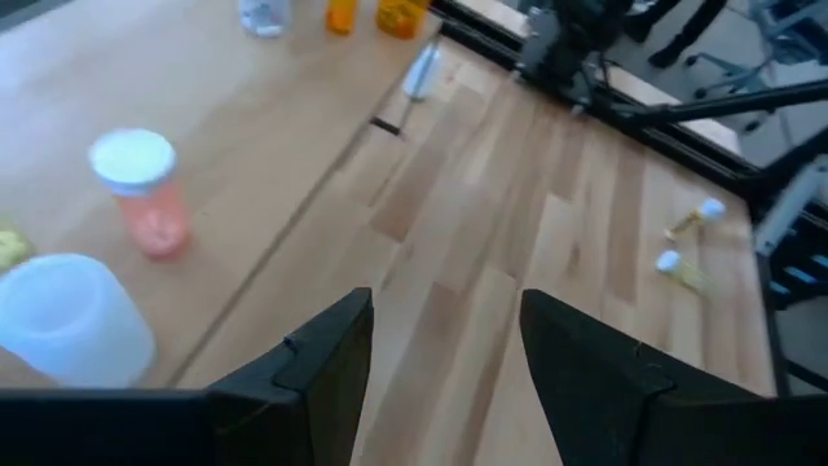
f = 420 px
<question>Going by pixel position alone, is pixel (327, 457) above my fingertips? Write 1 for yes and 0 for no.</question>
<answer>0.</answer>
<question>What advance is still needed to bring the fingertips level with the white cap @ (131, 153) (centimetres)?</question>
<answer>The gripper's remaining advance to be level with the white cap @ (131, 153) is 5.7 centimetres.</answer>
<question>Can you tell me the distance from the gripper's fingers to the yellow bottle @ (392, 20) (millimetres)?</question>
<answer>Measured at the fingertips, my distance to the yellow bottle @ (392, 20) is 303 millimetres.</answer>
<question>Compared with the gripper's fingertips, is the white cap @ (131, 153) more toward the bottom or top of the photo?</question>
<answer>The white cap @ (131, 153) is closer to the top edge than the gripper's fingertips.</answer>
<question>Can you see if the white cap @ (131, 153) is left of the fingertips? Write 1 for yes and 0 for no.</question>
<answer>1</answer>
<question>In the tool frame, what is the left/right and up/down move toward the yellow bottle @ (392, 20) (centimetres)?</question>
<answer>To line the gripper up with the yellow bottle @ (392, 20) in its own frame, it should move 3.1 centimetres left and 10.5 centimetres up.</answer>
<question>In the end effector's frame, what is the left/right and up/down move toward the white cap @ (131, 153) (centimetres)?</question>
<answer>In the gripper's frame, pointing the fingers straight at the white cap @ (131, 153) calls for a shift of 11.5 centimetres left and 3.2 centimetres up.</answer>
